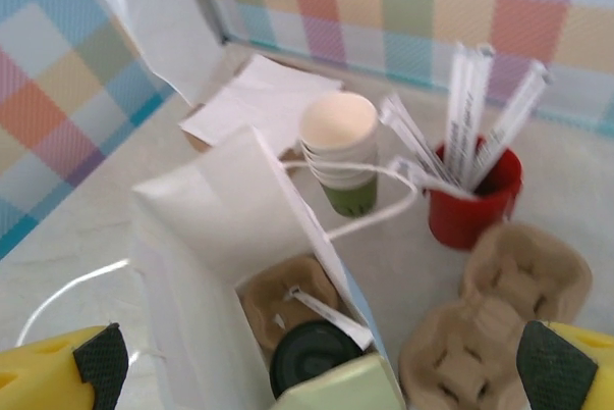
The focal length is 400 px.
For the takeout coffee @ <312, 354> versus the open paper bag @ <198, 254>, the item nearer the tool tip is the takeout coffee.
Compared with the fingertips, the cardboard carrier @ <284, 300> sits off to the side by 0.042m left.
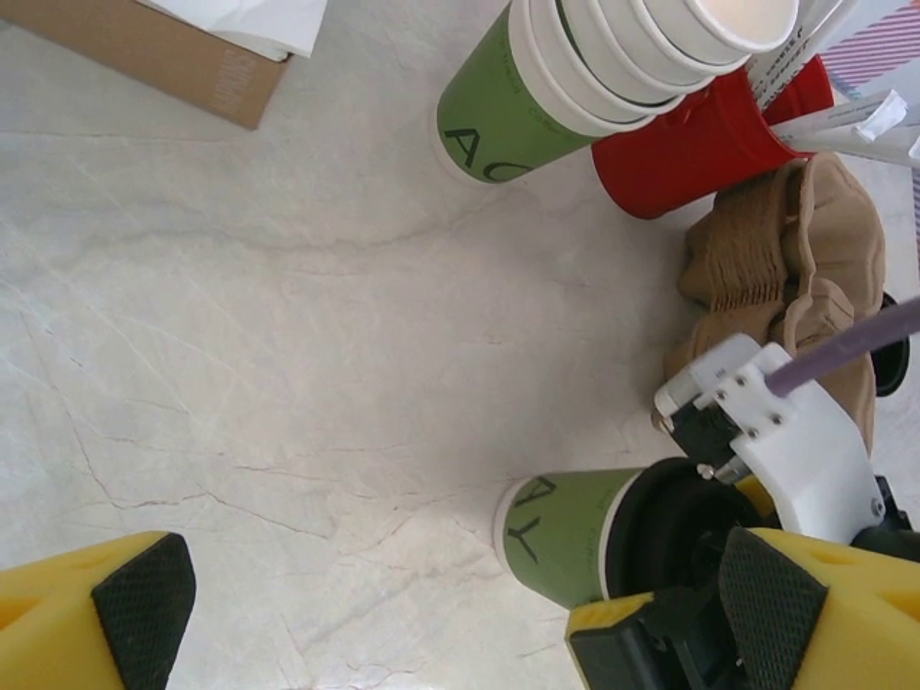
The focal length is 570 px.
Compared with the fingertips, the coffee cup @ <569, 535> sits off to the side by 0.052m right.
